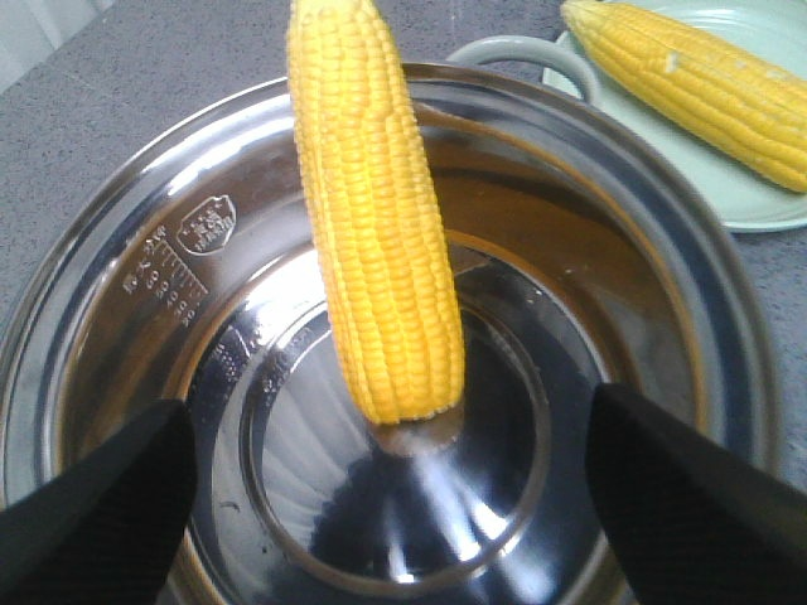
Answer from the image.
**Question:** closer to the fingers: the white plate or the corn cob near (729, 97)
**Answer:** The corn cob

